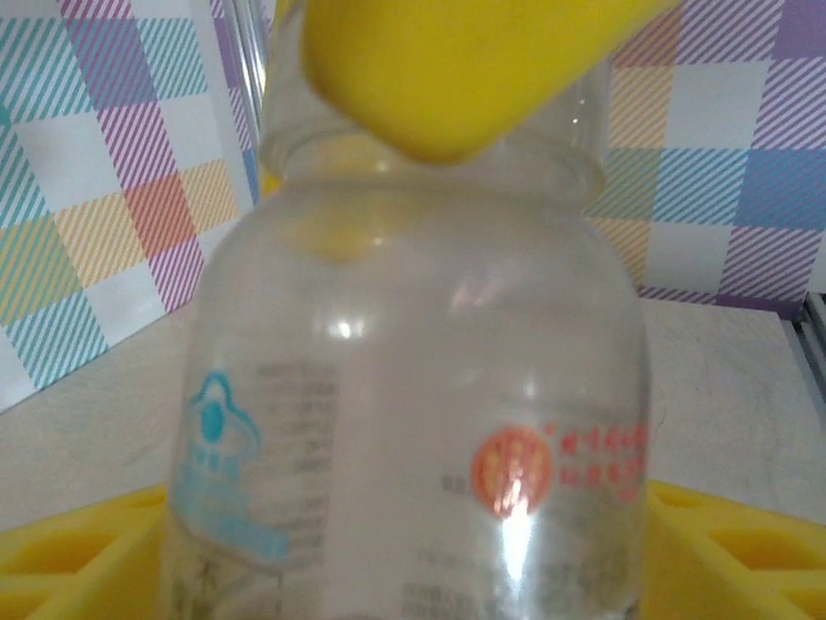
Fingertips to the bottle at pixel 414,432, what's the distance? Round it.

4 cm

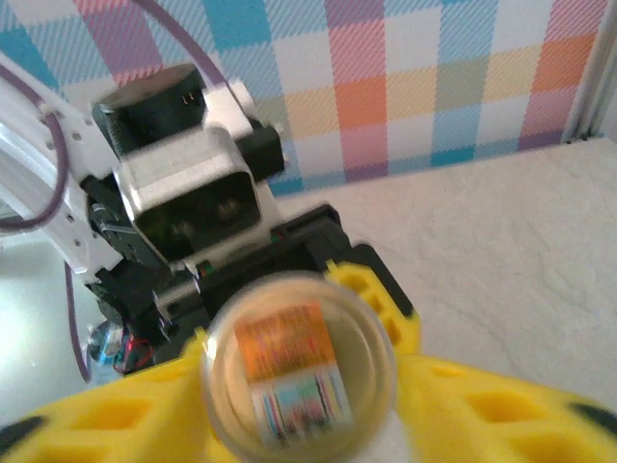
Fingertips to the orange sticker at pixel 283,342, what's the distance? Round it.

2 cm

